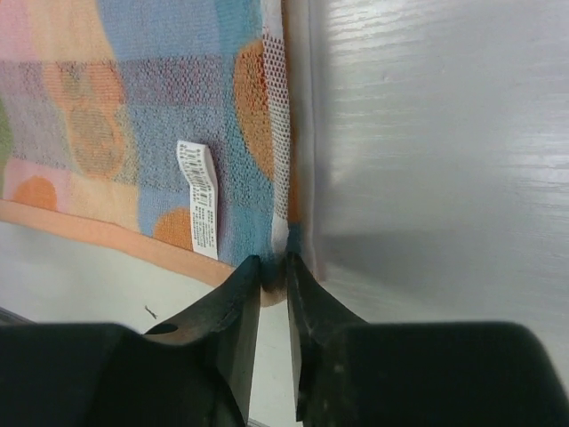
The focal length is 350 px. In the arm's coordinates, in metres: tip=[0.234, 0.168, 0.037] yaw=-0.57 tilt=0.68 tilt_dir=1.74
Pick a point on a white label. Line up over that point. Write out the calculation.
White label: pixel (200, 197)
Going straight down, the gripper lands at: (275, 260)
Offset right in the picture: about -0.040 m
Offset up in the picture: about 0.020 m
Picture right, in the arm's axes = (cos(yaw), sin(yaw)) = (cos(-0.57), sin(-0.57)) = (0.842, -0.540)
Picture up, in the arm's axes = (-sin(yaw), cos(yaw)) = (0.540, 0.842)
Move = offset right * picture right + offset up * picture up = -0.040 * (0.842, -0.540) + 0.020 * (0.540, 0.842) = (-0.023, 0.038) m
New position = tip + move = (0.234, 0.168) + (-0.023, 0.038) = (0.211, 0.206) m
Length of the move = sqrt((-0.023)^2 + 0.038^2) = 0.044 m
Lined up before moving (within 0.02 m)? 0.044 >= 0.02, so no
